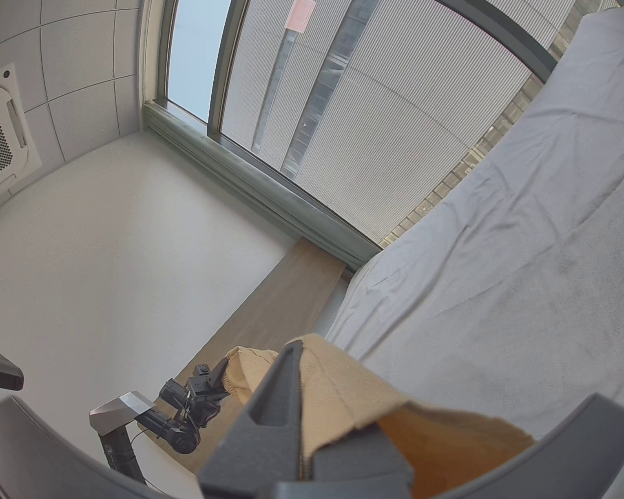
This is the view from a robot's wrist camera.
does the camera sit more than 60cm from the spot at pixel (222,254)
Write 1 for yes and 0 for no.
1
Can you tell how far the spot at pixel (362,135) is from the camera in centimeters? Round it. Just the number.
108
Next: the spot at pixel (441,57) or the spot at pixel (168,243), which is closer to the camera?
spot at pixel (441,57)
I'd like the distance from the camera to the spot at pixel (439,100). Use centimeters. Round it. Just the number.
78
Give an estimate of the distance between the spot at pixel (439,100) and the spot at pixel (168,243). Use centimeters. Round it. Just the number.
175
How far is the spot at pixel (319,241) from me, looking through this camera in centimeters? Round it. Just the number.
148
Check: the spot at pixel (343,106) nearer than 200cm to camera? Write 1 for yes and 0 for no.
1
